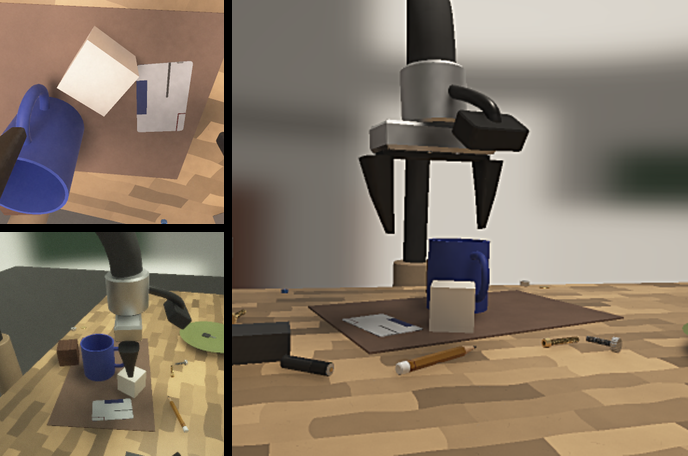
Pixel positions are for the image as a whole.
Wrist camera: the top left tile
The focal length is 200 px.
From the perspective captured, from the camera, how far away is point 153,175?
293 mm

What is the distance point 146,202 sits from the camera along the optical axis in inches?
13.19

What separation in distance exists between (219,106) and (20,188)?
23.2 cm

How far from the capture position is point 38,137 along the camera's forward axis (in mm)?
171

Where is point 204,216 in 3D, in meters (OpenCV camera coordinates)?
(0.158, 0.177, 0.350)

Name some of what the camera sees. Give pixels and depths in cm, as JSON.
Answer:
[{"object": "mug", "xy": [44, 151], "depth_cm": 16.3}, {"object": "nut", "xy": [164, 222], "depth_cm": 35.7}, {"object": "block", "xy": [100, 73], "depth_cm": 15.6}, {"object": "card", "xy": [163, 96], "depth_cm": 21.8}]

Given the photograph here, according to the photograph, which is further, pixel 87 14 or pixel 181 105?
pixel 181 105

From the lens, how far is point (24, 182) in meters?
0.216

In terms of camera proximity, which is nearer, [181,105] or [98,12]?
[98,12]

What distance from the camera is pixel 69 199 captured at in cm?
34.1

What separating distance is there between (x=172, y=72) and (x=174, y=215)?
0.269m

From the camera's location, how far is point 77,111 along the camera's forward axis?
235mm

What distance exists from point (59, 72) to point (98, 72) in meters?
0.069

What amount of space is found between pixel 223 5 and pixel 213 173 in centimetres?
21.6

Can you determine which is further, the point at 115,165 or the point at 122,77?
the point at 115,165

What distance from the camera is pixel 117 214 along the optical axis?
360mm

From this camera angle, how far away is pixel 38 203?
202mm

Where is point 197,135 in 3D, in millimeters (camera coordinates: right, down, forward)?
(104, 29, 251)
